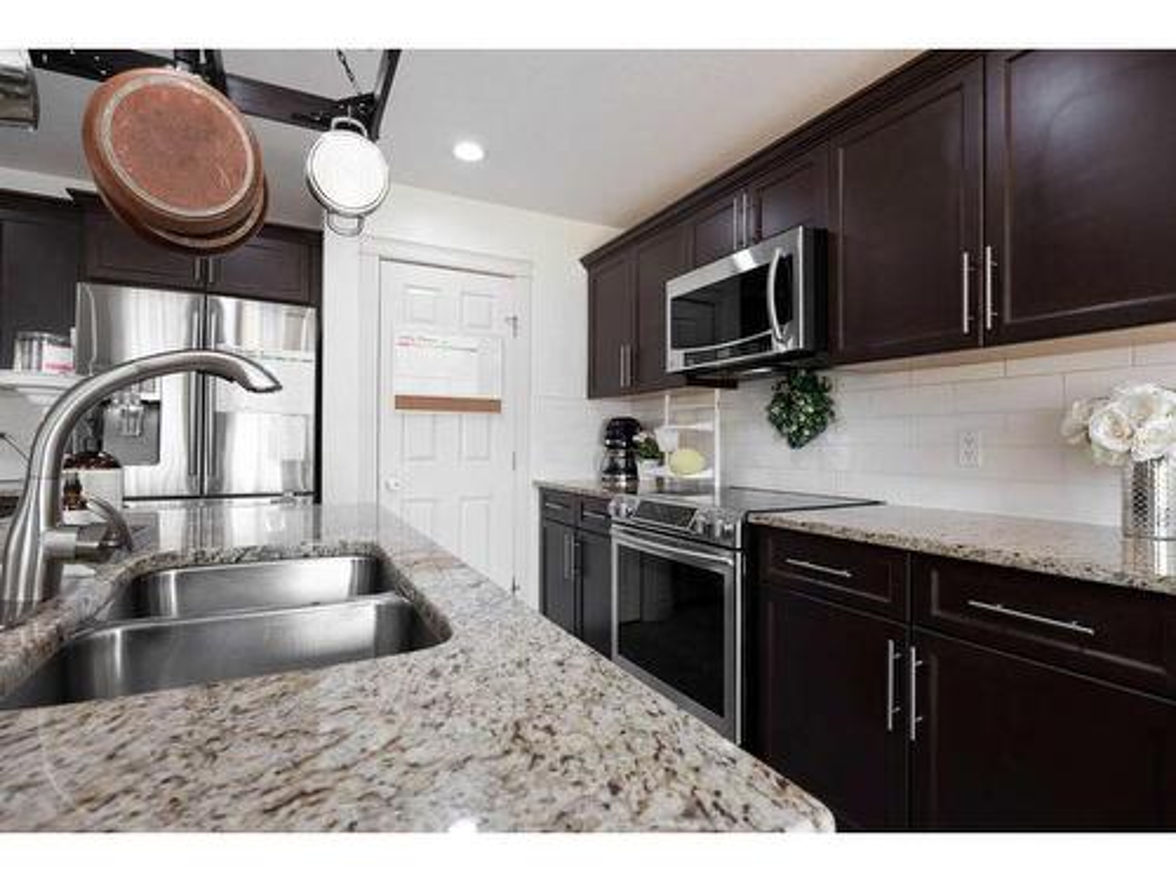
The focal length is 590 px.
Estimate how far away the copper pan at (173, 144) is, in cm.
93.1
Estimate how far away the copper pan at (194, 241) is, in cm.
101.4
